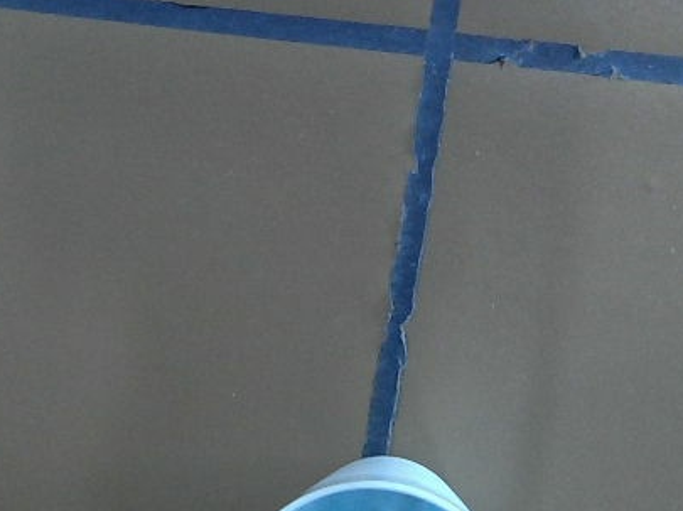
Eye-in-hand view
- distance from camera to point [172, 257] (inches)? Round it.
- roughly 11 inches
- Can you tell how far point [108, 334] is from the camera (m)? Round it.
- roughly 0.29 metres
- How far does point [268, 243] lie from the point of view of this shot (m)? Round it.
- roughly 0.28 metres
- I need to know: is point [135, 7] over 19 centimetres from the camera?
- yes
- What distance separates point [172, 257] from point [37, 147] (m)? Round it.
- roughly 0.07 metres
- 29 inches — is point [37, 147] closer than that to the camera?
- yes
